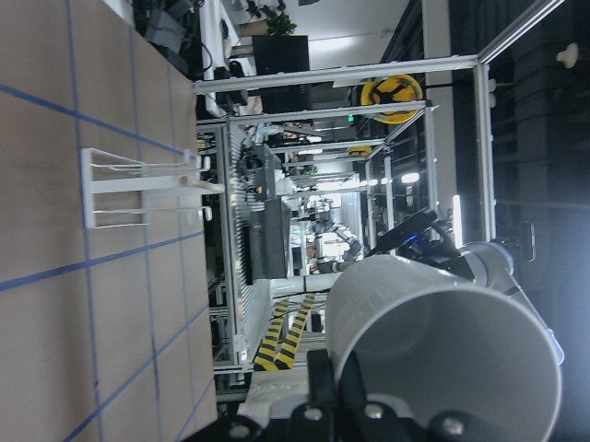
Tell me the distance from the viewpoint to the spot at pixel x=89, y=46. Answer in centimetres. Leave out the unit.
72.1
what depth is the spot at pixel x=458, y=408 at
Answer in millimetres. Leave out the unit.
198
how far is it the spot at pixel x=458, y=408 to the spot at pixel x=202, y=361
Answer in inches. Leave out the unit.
46.3
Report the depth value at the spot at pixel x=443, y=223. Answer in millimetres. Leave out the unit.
541
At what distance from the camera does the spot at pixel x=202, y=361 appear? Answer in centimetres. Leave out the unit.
126.7
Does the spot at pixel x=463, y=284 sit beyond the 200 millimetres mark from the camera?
Nope.
